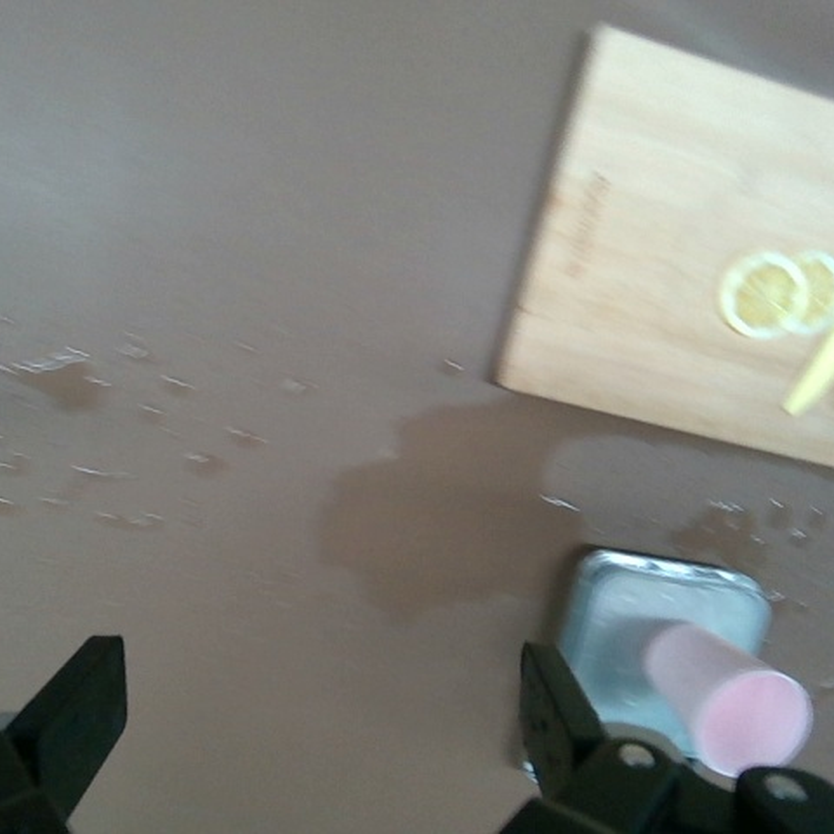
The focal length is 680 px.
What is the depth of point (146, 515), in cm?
48.4
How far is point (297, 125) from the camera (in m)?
0.437
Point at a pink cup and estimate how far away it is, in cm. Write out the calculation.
Position in the image: (746, 713)
Endpoints: (695, 747), (748, 655)
Span in pixels = √((748 − 695)² + (747 − 655)²) = 106 px
Actual span ≈ 6.8 cm
Depth = focal length × actual span / span in pixels = 680 × 6.8 / 106 = 43.6 cm
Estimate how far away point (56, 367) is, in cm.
45.6
